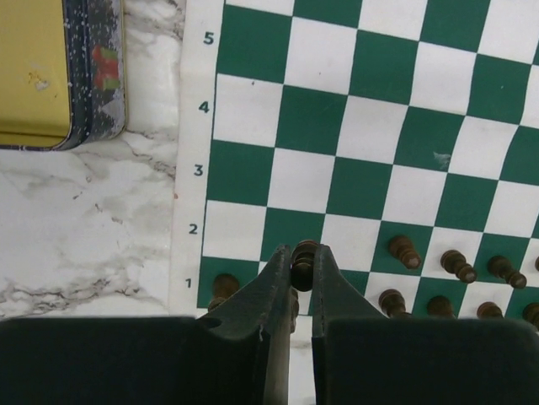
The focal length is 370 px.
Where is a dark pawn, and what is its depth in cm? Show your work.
Position in the image: (501, 269)
Edges: (491, 258), (521, 288)
Apparent span = sqrt((521 - 491)**2 + (288 - 258)**2) = 42 px
Physical span ~ 2.7 cm
Depth = focal length * physical span / apparent span = 370 * 2.7 / 42 = 23.8 cm
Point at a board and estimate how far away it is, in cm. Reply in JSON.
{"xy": [456, 124], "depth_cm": 22.6}
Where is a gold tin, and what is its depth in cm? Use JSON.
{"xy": [42, 45], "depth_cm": 18.6}
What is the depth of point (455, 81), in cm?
21.9
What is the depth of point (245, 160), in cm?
21.8
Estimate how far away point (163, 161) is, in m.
0.214
